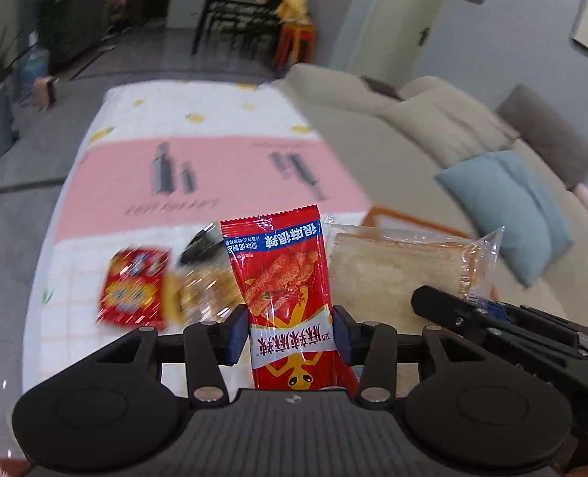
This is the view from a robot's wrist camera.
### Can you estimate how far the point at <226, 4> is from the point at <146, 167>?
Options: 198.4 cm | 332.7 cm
332.7 cm

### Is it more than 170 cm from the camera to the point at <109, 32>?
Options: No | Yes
Yes

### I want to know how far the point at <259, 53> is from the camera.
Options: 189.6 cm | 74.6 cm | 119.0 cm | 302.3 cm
302.3 cm

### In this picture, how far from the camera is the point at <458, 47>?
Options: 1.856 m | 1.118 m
1.118 m

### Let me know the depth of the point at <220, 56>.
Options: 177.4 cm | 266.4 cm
266.4 cm

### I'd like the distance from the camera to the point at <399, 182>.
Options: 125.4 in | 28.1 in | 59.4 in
28.1 in

